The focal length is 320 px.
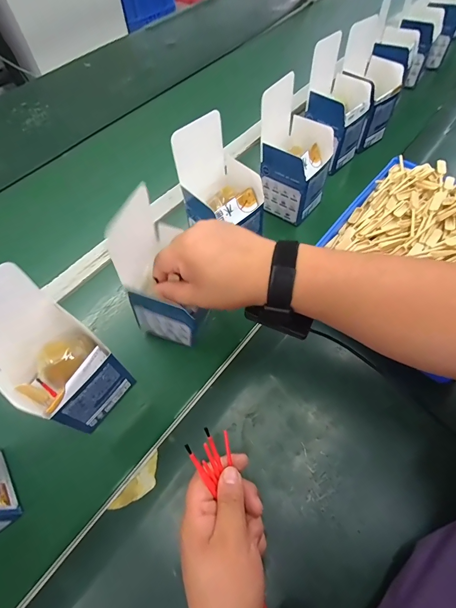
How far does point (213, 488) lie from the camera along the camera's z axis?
291 millimetres

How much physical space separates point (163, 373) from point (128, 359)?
6.0cm

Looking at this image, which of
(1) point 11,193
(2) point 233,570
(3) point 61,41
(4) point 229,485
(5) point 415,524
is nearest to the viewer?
(2) point 233,570

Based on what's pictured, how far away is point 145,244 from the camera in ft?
1.122

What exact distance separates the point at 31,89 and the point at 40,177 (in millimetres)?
340

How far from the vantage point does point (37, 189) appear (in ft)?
2.052

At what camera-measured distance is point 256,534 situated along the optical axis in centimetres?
28.5

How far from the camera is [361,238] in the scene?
47.6cm

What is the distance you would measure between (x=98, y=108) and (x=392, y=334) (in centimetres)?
77.9

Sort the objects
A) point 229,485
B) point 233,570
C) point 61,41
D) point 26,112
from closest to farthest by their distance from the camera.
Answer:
1. point 233,570
2. point 229,485
3. point 26,112
4. point 61,41

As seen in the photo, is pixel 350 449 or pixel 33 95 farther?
pixel 33 95

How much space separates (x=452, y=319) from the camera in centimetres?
25.4

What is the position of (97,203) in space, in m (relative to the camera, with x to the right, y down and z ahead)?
(-0.286, -0.221, 0.693)

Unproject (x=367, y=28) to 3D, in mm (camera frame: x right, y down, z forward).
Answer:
(247, -486, 557)

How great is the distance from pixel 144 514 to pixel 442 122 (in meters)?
0.903

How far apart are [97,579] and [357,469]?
297 millimetres

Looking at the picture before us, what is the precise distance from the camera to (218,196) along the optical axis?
0.441 m

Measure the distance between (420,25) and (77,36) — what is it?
1.856m

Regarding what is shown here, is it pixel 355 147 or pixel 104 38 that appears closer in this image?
pixel 355 147

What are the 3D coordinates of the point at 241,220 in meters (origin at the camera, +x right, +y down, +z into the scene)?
(0.018, -0.115, 0.433)

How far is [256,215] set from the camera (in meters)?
0.443

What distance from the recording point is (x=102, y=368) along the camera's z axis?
1.086ft

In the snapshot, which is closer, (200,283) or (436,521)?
(200,283)
